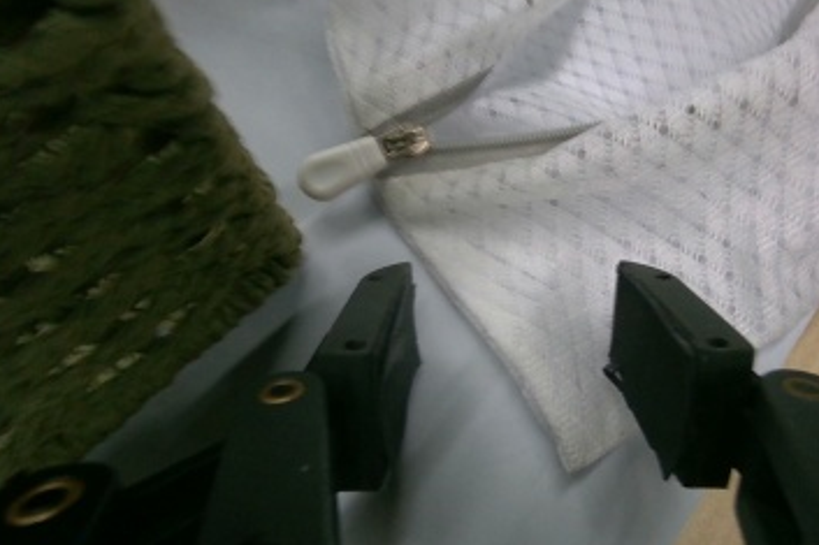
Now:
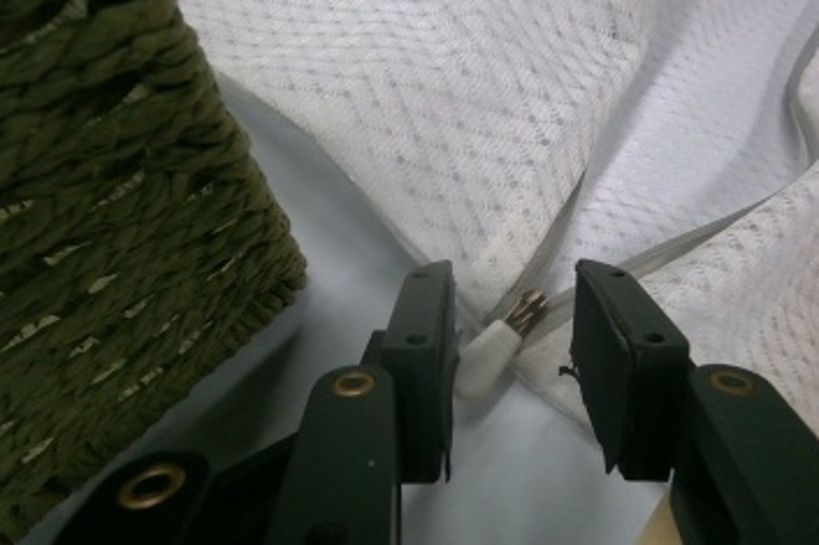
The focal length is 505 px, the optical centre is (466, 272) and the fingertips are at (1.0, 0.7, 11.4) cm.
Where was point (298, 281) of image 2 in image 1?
[291, 258]
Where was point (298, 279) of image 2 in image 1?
[291, 256]
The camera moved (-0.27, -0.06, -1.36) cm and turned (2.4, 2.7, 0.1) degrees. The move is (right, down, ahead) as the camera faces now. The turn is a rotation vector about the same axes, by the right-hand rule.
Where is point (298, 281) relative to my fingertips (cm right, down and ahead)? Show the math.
Match in image 1: (291, 258)
Lens distortion: small
Without the rotation = (291, 258) rotated by (-2.4, -2.7, -0.1) degrees = (264, 279)
Shift in x = 264 - 298 = -34 px
Pixels from centre = 264 - 466 = -202 px
Depth = (focal length · move right - pixels from centre · move ahead) / shift = (505 · (-0.27) - (-202) · (-1.36)) / (-34) = (-136.35 - 274.72) / (-34) = -411.07 / (-34) = 12.1 cm
Right of the camera = (x - centre x) · depth / focal length = (298 - 466) · 12.1 / 505 = -4.0 cm
Down from the camera = (y - centre y) · depth / focal length = (281 - 272) · 12.1 / 505 = 0.2 cm
Offset = (right, down, depth) - fingertips = (-4.0, 0.2, 12.1) - (1.0, 0.7, 11.4) = (-5.0, -0.5, 0.7) cm
Between the fingers? no
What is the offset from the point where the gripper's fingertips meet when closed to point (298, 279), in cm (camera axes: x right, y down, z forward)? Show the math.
Match in image 1: (291, 256)
Lens distortion: small
Without the rotation = (291, 256) rotated by (-2.4, -2.7, -0.1) degrees = (264, 277)
Shift in x = 264 - 298 = -34 px
Pixels from centre = 264 - 466 = -202 px
Depth = (focal length · move right - pixels from centre · move ahead) / shift = (505 · (-0.27) - (-202) · (-1.36)) / (-34) = (-136.35 - 274.72) / (-34) = -411.07 / (-34) = 12.1 cm
Right of the camera = (x - centre x) · depth / focal length = (298 - 466) · 12.1 / 505 = -4.0 cm
Down from the camera = (y - centre y) · depth / focal length = (279 - 272) · 12.1 / 505 = 0.2 cm
Offset = (right, down, depth) - fingertips = (-4.0, 0.2, 12.1) - (1.0, 0.7, 11.4) = (-5.0, -0.5, 0.7) cm
Between the fingers? no
